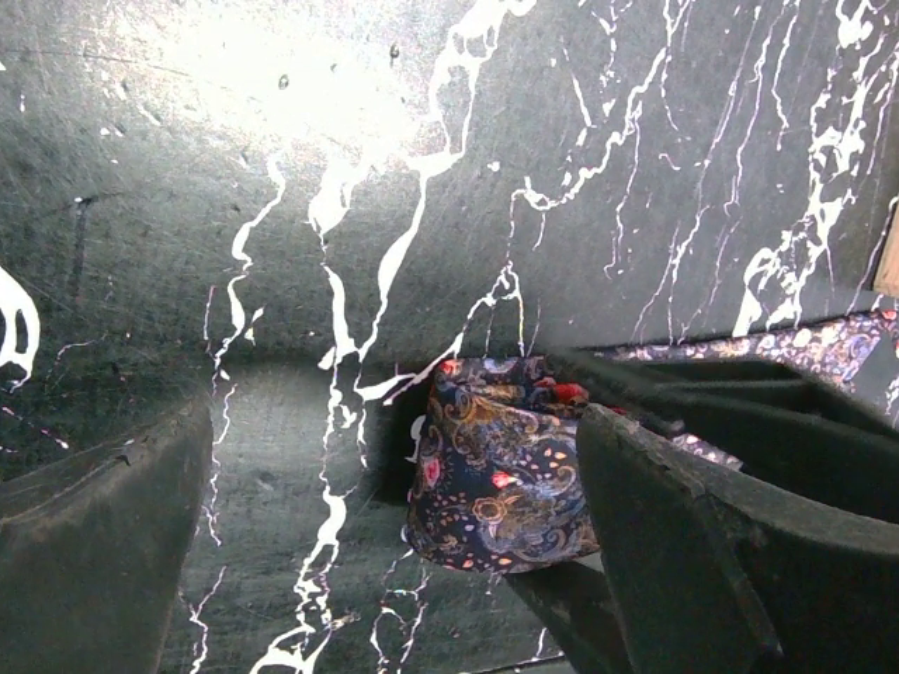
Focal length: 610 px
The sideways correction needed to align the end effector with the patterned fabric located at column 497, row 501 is 3.2 cm to the right.
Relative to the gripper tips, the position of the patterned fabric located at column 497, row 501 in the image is lower.
